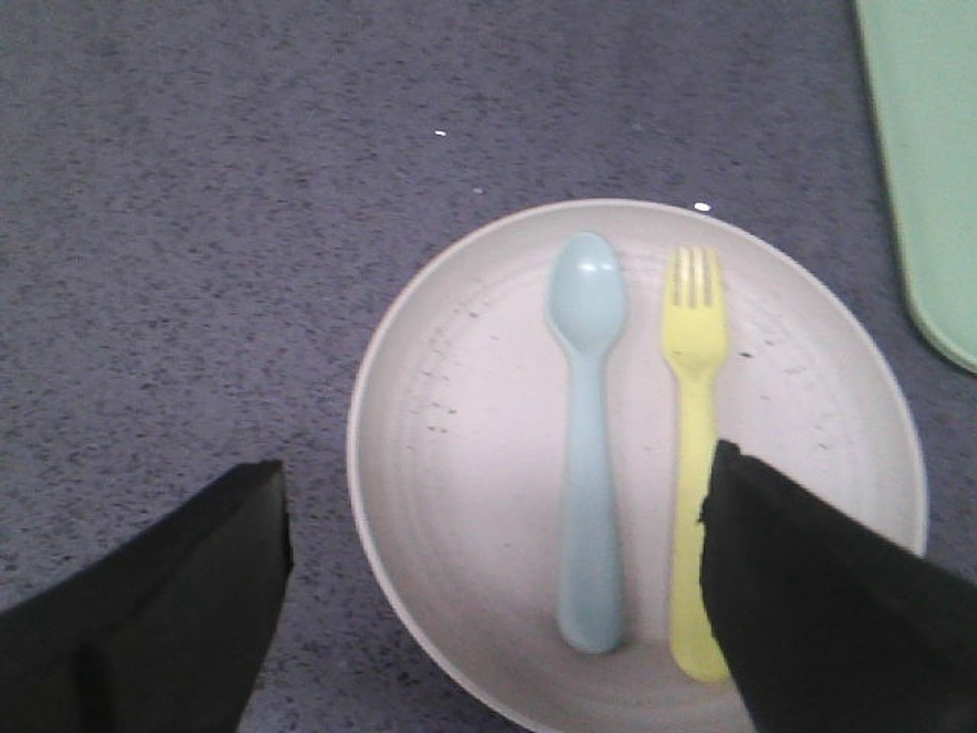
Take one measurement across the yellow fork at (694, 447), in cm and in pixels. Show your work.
Real size ≈ 16.2 cm
Opposite edges: (694, 248), (696, 680)
Size in pixels = √((696 - 694)² + (680 - 248)²) = 432 px
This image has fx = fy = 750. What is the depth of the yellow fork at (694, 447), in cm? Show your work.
Depth = focal length · real size / size in pixels = 750 · 16.2 / 432 = 28.1 cm
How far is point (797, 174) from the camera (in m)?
0.346
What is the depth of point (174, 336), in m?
0.316
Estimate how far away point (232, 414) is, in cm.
30.0
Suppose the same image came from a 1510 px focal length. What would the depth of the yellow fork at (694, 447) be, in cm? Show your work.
Depth = focal length · real size / size in pixels = 1510 · 16.2 / 432 = 56.6 cm
